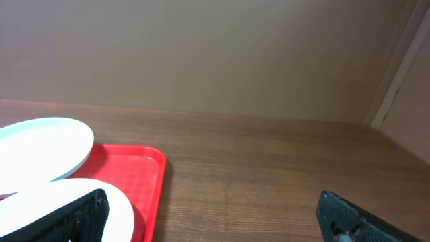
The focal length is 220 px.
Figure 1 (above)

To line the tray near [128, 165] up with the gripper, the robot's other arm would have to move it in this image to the right.
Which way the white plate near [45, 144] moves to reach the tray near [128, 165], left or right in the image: right.
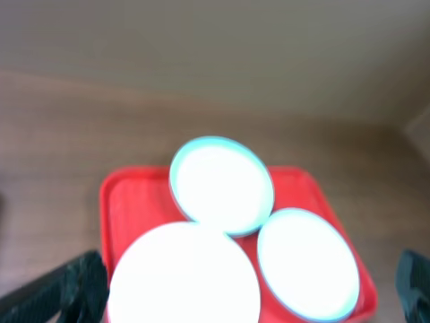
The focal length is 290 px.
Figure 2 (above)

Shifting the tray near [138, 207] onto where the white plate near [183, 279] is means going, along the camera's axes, 76mm to the right, 89mm down and 41mm back.
